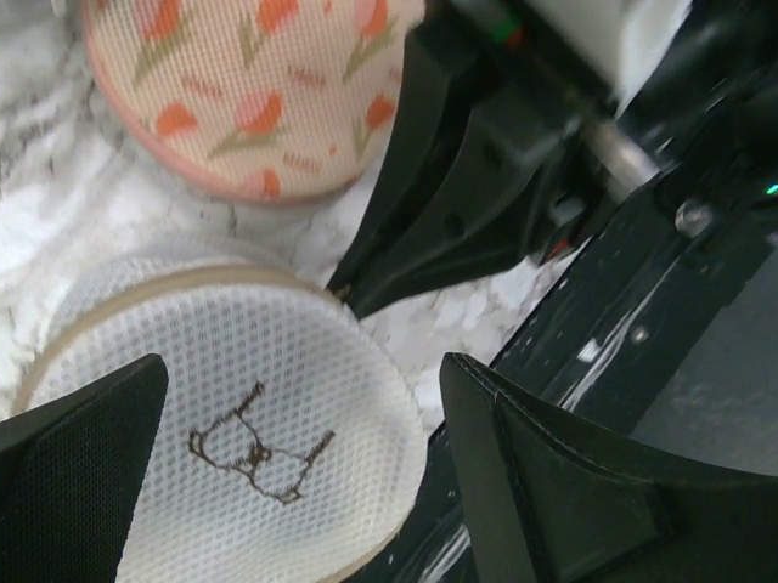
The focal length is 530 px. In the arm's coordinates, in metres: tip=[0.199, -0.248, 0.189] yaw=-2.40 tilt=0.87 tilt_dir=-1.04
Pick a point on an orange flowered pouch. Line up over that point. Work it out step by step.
Orange flowered pouch: pixel (249, 84)
Where the gripper would land: (276, 343)
Gap right in the image ~ 0.000 m
Gap up in the image ~ 0.127 m
Image right, in the arm's axes = (cos(yaw), sin(yaw)) = (cos(-2.40), sin(-2.40)) = (-0.737, -0.675)
Image up, in the arm's axes = (-sin(yaw), cos(yaw)) = (0.675, -0.737)
Move = gap right * image right + gap up * image up = 0.000 * (-0.737, -0.675) + 0.127 * (0.675, -0.737) = (0.086, -0.094) m
Goal = tip + move = (0.199, -0.248) + (0.086, -0.094) = (0.285, -0.342) m
Distance to move = sqrt(0.086**2 + (-0.094)**2) = 0.127 m
Already lined up (within 0.02 m)? 0.127 >= 0.02, so no
